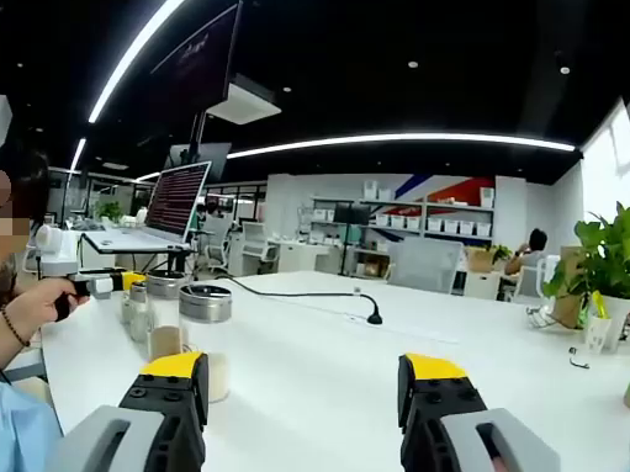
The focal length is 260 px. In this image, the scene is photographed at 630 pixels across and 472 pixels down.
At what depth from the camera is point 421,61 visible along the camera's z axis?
200.8cm

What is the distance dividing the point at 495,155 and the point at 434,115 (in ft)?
6.76

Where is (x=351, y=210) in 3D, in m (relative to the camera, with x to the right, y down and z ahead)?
(0.603, -0.422, 4.186)

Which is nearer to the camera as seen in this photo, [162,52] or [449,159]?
[162,52]

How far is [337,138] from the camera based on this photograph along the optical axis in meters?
3.77

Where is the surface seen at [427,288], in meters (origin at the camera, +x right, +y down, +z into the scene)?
(0.680, 0.317, 1.443)

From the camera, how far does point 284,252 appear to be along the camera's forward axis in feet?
12.51

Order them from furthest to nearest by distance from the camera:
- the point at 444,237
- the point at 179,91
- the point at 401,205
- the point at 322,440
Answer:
the point at 401,205, the point at 444,237, the point at 179,91, the point at 322,440

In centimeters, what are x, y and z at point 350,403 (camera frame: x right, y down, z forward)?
(4.3, 19.3, 25.2)

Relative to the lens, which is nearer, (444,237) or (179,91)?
(179,91)

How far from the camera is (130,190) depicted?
425.8 centimetres

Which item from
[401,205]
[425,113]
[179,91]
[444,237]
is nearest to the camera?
[179,91]

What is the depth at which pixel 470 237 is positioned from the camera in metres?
4.28

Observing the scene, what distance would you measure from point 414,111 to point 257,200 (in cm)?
385.3

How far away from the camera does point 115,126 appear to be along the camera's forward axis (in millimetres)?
3303

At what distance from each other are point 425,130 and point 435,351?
3.98 meters

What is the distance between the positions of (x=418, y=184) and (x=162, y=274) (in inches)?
215.91

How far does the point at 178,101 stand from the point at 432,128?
3830 mm

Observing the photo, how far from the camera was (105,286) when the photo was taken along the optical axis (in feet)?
0.94

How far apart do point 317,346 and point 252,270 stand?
3.77 meters

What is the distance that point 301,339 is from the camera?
1.436ft

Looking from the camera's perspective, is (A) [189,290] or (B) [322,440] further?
(A) [189,290]

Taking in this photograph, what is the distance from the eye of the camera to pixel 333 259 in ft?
15.10
